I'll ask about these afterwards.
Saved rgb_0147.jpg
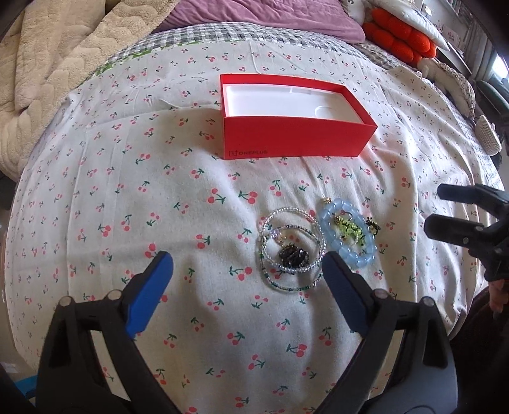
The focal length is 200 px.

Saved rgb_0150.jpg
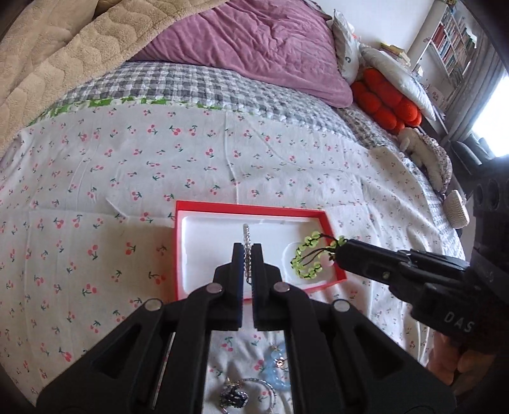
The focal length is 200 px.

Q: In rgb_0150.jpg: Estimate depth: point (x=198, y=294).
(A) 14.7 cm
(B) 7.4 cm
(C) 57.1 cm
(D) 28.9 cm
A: B
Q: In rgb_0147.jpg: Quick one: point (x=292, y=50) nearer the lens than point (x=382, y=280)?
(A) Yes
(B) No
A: B
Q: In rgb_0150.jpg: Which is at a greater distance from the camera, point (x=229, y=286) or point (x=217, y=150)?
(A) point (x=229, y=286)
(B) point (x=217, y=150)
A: B
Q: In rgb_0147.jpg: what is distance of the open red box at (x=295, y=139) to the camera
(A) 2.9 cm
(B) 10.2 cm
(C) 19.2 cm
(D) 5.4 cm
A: C
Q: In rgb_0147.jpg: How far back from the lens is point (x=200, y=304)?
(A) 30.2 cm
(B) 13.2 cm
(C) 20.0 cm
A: B
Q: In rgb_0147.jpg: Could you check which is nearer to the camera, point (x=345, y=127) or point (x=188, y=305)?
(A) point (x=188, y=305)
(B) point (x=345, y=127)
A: A
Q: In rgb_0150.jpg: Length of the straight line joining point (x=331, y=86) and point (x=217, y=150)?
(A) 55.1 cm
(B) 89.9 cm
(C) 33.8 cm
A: A
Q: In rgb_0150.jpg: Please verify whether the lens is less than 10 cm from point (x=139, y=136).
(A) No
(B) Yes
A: A
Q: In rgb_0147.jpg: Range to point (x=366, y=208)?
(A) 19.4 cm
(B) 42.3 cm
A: A
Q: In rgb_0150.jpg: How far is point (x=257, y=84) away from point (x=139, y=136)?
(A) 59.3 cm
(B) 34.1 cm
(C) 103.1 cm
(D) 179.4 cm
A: B
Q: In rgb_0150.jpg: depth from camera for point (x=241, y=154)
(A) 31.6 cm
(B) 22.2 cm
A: A
